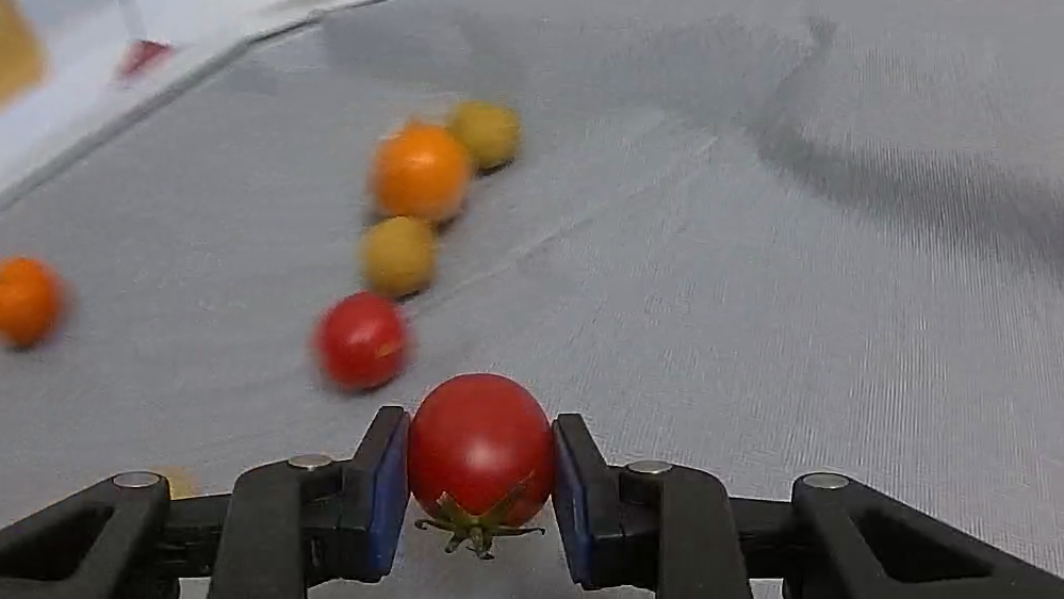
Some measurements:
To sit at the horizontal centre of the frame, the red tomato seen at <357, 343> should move right.
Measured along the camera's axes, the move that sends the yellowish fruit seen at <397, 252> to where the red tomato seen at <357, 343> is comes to 0.009m to the left, 0.027m down and 0.029m back.
